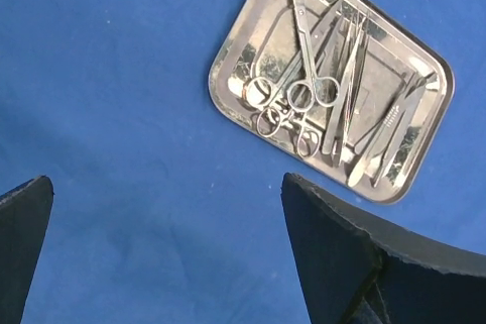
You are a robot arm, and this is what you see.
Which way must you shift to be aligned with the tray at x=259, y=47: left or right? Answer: Right
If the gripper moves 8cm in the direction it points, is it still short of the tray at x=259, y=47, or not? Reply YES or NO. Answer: YES
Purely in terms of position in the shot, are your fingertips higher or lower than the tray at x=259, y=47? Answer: Lower
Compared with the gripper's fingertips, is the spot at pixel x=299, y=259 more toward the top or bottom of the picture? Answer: Bottom
